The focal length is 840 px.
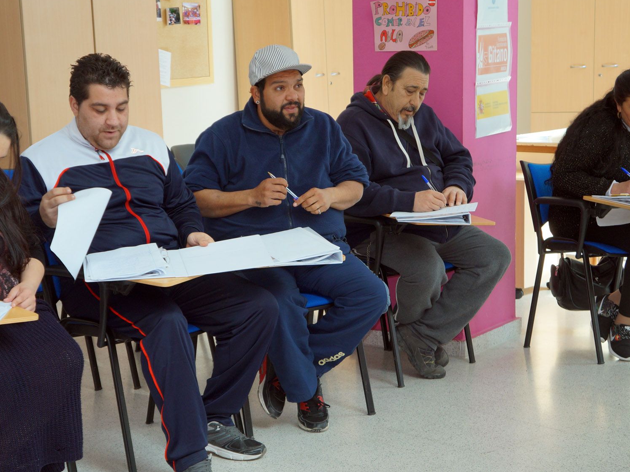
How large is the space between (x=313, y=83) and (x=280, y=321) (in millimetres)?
4415

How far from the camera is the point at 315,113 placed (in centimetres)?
300

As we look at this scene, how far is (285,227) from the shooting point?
2.89m

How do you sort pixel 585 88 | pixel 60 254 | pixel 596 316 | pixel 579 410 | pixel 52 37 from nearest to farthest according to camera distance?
pixel 60 254 < pixel 579 410 < pixel 596 316 < pixel 52 37 < pixel 585 88

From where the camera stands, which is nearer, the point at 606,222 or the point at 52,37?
the point at 606,222

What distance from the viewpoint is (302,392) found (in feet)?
8.82

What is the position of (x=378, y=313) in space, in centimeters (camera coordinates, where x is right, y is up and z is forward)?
(21, -26, 280)

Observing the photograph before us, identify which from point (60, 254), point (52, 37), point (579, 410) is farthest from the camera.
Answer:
point (52, 37)

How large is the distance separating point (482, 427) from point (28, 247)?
154cm

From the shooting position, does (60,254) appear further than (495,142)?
No

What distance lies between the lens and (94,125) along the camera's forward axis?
2522 millimetres

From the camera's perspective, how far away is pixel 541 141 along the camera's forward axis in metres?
4.58

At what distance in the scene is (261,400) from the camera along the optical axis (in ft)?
9.40

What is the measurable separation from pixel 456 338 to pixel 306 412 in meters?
0.98

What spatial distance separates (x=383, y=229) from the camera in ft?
10.5

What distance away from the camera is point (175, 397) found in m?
2.29

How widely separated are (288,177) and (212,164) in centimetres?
27

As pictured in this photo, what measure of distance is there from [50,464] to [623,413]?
188 centimetres

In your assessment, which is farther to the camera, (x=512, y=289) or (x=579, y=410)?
(x=512, y=289)

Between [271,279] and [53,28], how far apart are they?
237 centimetres

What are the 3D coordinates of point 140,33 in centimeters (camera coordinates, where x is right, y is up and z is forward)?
(-100, 116, 482)

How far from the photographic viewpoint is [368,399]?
9.51 feet

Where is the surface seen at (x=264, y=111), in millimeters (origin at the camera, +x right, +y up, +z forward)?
(-171, 424, 2875)
